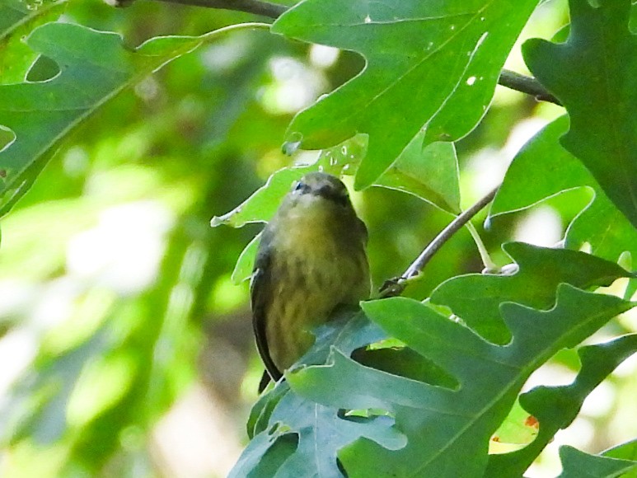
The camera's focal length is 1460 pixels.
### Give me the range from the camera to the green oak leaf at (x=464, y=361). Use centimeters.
65.9 centimeters

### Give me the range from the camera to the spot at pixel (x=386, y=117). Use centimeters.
71.5 centimeters

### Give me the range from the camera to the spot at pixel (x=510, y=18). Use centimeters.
70.9 centimeters

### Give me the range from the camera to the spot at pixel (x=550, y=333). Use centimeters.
65.6 centimeters

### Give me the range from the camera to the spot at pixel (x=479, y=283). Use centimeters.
68.5 centimeters

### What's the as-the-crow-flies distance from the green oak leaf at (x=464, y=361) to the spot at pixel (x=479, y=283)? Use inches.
1.7 inches

